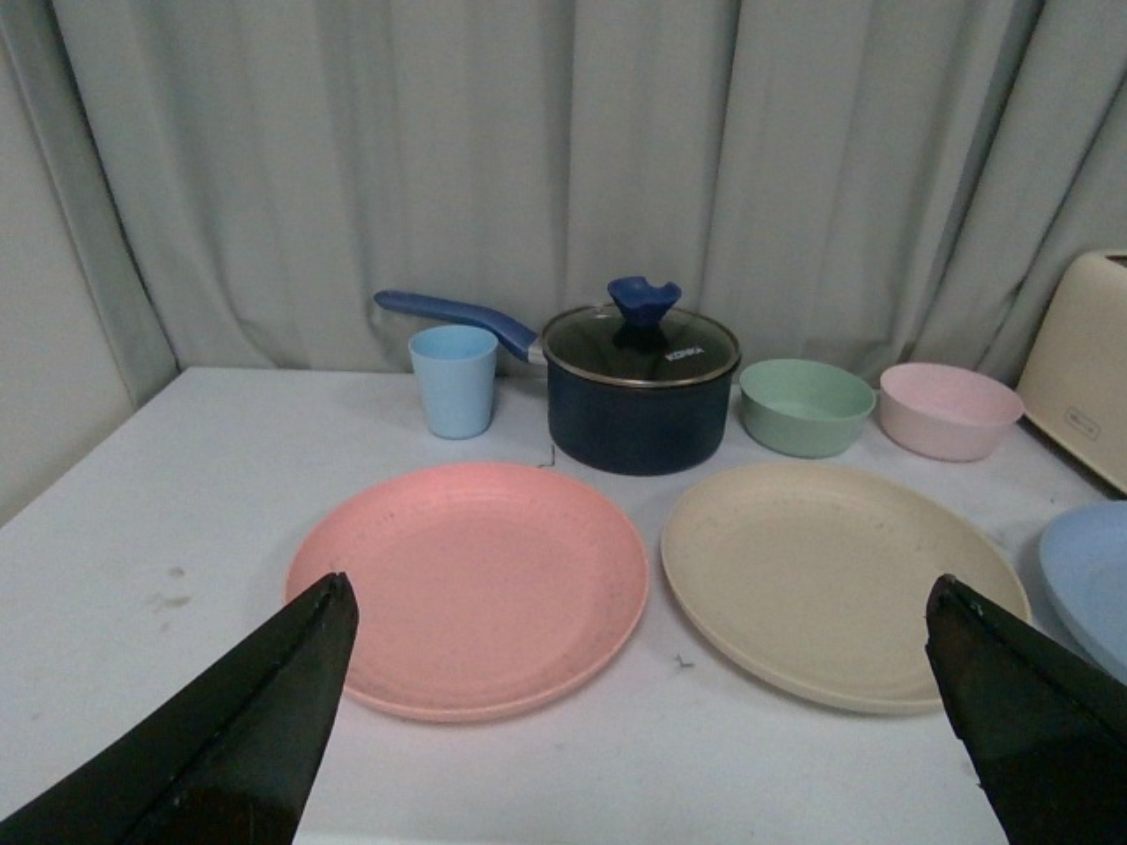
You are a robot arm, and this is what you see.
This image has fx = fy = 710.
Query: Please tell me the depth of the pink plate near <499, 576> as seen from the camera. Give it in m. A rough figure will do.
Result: Around 0.47m
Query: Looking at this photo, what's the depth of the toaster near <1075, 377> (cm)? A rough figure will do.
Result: Around 60cm
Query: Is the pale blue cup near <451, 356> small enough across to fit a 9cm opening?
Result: Yes
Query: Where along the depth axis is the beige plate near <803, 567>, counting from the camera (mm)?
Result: Around 480mm
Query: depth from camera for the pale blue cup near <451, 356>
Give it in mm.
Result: Around 635mm
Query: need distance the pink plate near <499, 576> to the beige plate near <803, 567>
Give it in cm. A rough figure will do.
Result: Around 21cm
